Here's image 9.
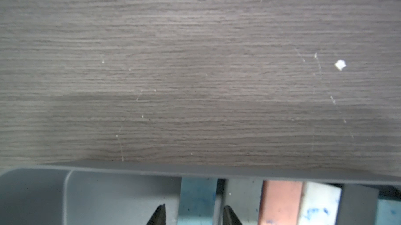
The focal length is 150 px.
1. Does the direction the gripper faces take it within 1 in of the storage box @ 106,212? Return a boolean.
False
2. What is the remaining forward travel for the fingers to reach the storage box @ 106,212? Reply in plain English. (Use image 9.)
The storage box @ 106,212: 0.4 in.
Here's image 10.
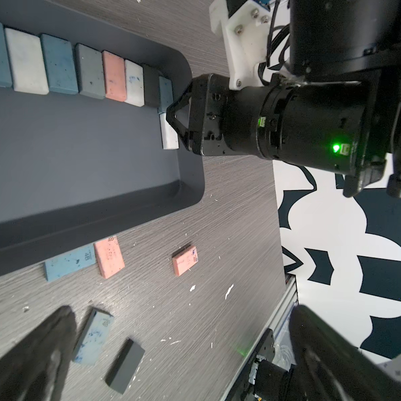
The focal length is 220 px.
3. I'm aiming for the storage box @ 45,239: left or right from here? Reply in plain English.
Left, as far as I can tell.
